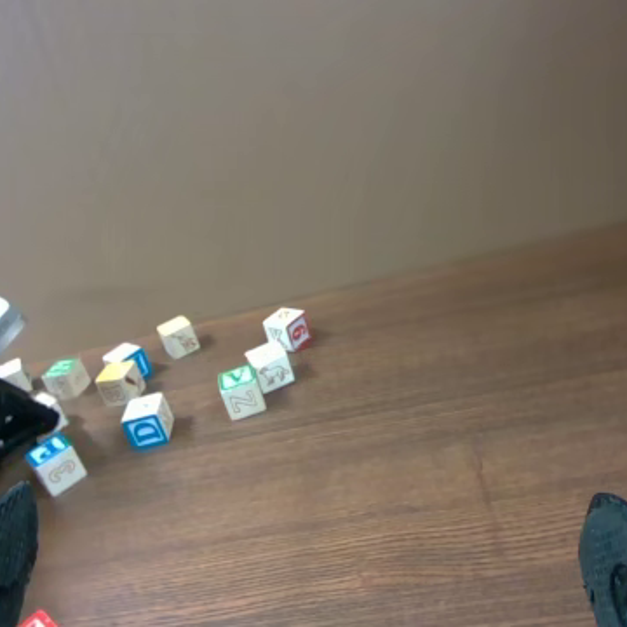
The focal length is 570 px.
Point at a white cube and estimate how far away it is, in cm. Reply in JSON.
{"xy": [267, 357], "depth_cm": 47.7}
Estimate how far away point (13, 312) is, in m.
0.424
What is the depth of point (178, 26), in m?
0.520
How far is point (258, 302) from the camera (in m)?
0.647
